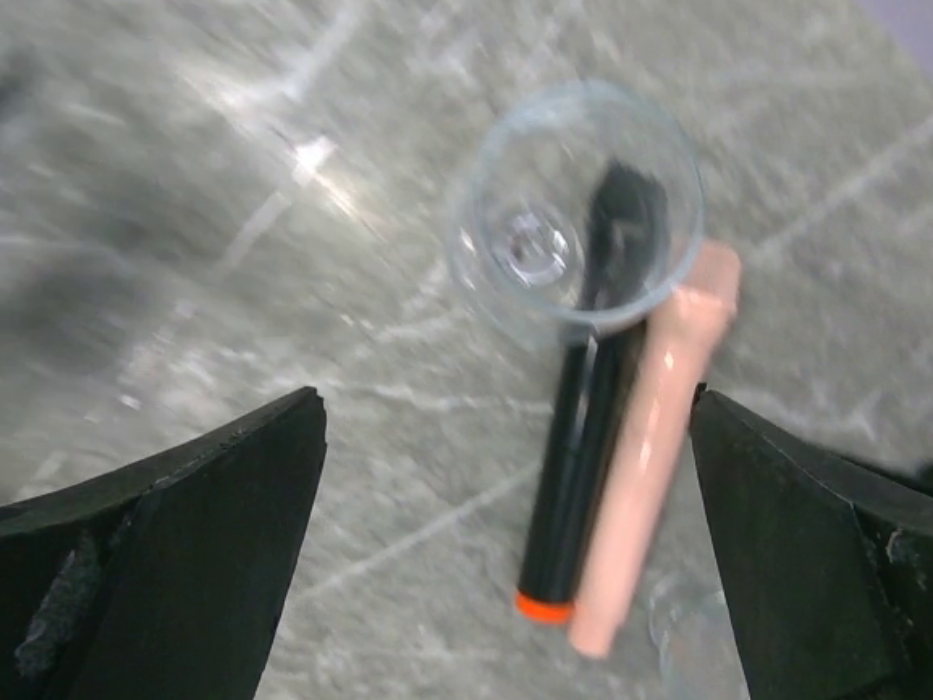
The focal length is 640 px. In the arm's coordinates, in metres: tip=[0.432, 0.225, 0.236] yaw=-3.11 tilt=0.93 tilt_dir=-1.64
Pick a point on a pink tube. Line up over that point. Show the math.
Pink tube: at (647, 459)
Going straight down, the gripper lands at: (476, 375)
Gap right in the picture ~ 0.090 m
Gap up in the picture ~ -0.045 m
Picture right, in the arm's axes = (cos(yaw), sin(yaw)) = (cos(-3.11), sin(-3.11)) = (-1.000, -0.032)
Picture up, in the arm's axes = (-sin(yaw), cos(yaw)) = (0.032, -1.000)
Move = gap right * picture right + gap up * picture up = 0.090 * (-1.000, -0.032) + (-0.045) * (0.032, -1.000) = (-0.091, 0.042) m
New position = tip + move = (0.432, 0.225) + (-0.091, 0.042) = (0.341, 0.267) m
Length of the move = sqrt((-0.091)**2 + 0.042**2) = 0.100 m
Already lined up (within 0.02 m)? 0.100 >= 0.02, so no
